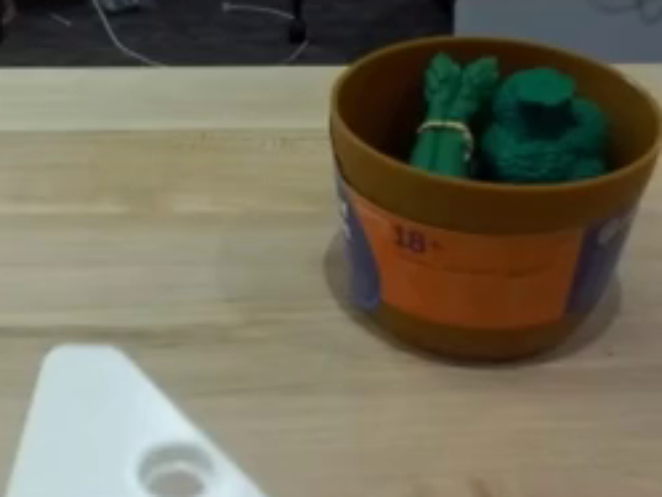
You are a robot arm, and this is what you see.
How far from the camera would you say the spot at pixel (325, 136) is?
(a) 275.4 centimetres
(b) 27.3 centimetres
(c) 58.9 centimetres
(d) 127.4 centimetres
c
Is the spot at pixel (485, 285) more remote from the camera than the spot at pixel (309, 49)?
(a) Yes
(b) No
b
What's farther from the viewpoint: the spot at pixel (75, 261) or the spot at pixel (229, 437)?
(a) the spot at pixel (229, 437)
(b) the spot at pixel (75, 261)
b
